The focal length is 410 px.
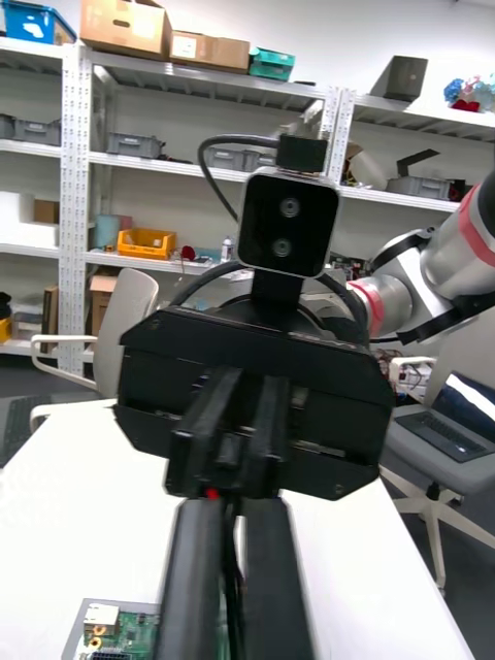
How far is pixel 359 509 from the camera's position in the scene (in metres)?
0.731

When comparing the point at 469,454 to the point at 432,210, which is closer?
the point at 469,454

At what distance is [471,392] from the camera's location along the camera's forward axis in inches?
60.76

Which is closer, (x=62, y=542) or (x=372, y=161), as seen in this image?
(x=62, y=542)

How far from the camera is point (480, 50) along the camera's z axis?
2.514 meters

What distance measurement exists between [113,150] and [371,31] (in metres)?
1.735

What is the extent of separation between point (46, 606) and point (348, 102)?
248.1cm

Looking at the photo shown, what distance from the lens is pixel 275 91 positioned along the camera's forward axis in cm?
224.8

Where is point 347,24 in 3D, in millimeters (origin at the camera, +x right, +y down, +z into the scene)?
(628, -1860, 2440)

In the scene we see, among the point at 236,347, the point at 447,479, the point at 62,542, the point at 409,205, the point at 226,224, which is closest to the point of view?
the point at 236,347

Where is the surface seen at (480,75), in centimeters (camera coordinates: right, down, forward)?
(141.7, -152.1, 240.2)

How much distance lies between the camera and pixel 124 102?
2.565 m

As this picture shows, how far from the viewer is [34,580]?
51.7cm

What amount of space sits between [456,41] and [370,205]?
3.635 feet

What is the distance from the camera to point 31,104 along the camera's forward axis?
2463mm

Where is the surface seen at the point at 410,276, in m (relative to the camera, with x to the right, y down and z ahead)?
(0.167, -0.052, 0.404)

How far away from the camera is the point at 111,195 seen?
8.859ft

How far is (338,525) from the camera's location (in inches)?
26.99

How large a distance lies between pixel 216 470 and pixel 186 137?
2.865m

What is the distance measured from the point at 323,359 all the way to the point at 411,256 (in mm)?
297

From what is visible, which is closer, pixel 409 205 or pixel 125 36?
pixel 125 36

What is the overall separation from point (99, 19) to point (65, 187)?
0.854 m

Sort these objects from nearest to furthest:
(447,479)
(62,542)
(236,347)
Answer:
1. (236,347)
2. (62,542)
3. (447,479)
